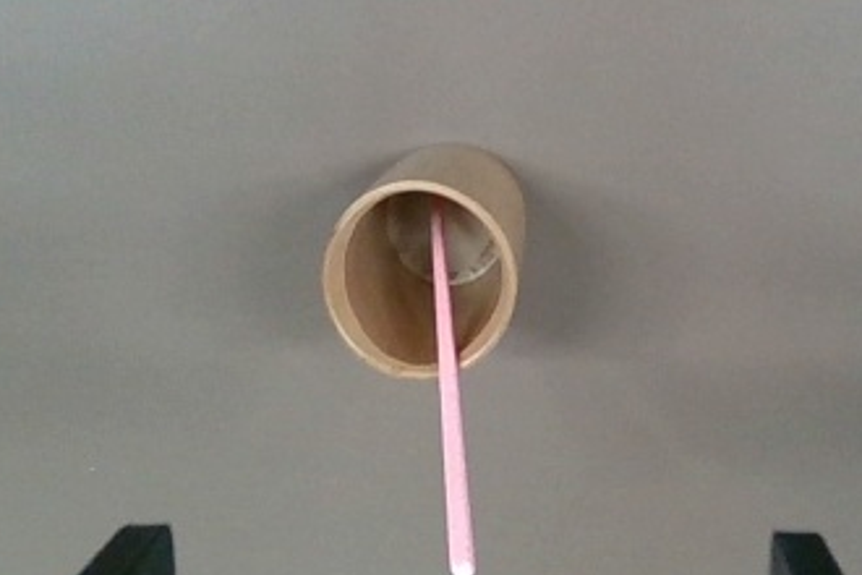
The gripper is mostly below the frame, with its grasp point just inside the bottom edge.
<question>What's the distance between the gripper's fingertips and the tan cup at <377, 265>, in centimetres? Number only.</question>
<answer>32.5</answer>
